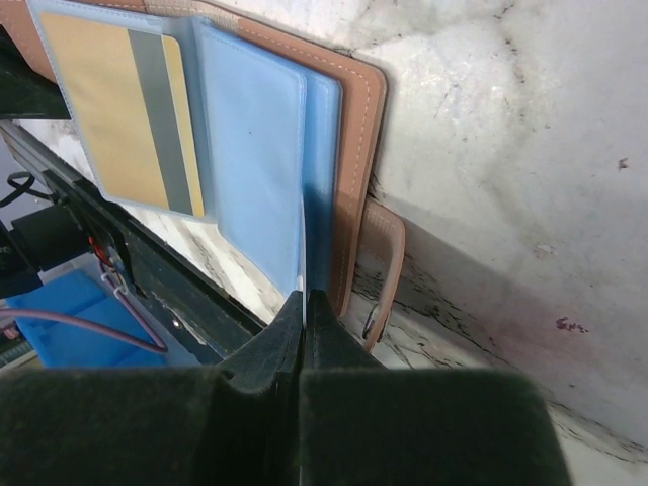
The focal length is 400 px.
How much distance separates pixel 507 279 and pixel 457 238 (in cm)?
1.8

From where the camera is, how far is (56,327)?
1.740 ft

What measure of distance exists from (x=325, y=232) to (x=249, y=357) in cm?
6.5

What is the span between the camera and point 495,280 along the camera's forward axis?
111 millimetres

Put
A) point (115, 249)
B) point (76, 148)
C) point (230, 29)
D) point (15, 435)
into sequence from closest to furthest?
point (15, 435)
point (230, 29)
point (76, 148)
point (115, 249)

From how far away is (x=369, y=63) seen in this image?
0.347 feet

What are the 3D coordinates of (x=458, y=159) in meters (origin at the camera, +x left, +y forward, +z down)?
(-0.034, 0.102, -0.022)

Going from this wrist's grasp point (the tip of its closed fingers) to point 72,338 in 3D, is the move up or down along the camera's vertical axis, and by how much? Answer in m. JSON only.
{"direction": "down", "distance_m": 0.101}

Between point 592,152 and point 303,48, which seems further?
point 303,48

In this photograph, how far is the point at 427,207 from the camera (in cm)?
11.5

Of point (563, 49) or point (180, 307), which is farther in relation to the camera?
point (180, 307)

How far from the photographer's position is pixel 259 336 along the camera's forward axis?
0.318ft

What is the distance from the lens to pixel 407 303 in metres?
0.141

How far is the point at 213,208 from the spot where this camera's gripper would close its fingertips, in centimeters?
7.3

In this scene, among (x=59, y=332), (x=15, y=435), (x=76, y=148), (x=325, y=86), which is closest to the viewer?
(x=15, y=435)

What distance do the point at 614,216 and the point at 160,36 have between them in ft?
0.480

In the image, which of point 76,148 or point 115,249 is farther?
point 115,249

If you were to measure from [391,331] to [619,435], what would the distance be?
75 millimetres

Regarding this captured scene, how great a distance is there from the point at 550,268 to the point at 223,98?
118mm

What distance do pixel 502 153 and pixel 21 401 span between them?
3.79 inches

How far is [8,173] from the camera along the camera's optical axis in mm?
621

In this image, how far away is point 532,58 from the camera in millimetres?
80

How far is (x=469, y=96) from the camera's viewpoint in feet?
0.301

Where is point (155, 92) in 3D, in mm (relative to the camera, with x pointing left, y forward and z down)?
(66, 153, -59)

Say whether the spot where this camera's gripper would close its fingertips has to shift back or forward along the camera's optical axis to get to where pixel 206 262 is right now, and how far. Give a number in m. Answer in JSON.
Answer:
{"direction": "forward", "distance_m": 0.112}

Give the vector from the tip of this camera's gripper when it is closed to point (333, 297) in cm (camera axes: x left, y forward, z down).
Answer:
(-0.9, 1.0, 0.1)

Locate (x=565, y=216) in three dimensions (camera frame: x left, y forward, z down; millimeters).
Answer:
(-54, 90, -7)
